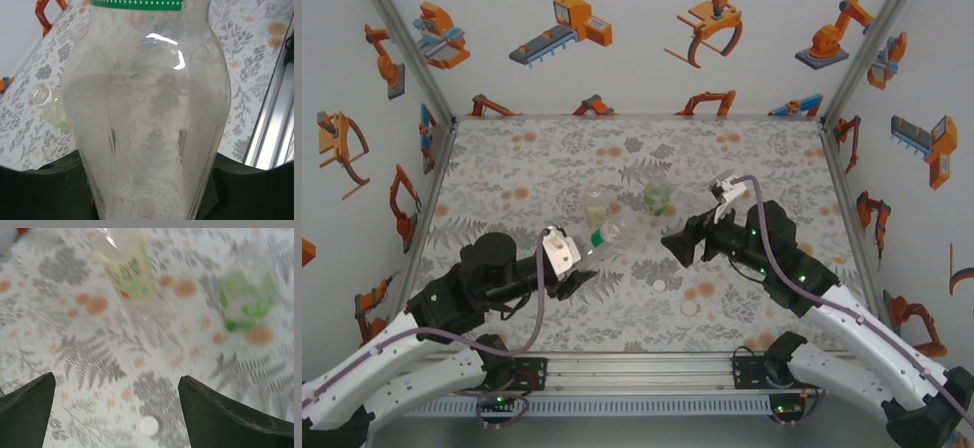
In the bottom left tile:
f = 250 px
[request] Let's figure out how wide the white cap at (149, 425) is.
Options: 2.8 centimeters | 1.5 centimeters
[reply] 2.8 centimeters
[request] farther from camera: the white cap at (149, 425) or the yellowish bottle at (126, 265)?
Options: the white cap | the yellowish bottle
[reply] the white cap
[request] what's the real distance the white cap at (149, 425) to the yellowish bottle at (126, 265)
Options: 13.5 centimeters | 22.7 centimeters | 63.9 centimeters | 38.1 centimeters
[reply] 22.7 centimeters
